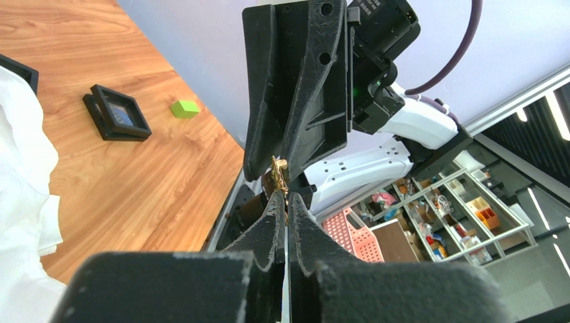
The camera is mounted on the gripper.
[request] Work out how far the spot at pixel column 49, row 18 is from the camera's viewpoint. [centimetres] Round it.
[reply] 42 centimetres from the camera.
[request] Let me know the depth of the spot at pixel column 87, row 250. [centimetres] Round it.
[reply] Roughly 28 centimetres.
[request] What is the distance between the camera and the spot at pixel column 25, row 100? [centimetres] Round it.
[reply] 24 centimetres, roughly.
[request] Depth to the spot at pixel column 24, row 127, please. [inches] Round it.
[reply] It's about 9 inches away.
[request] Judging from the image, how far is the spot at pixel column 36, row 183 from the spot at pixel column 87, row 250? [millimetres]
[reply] My estimate is 85 millimetres.
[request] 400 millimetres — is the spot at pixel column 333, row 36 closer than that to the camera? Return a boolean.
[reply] true
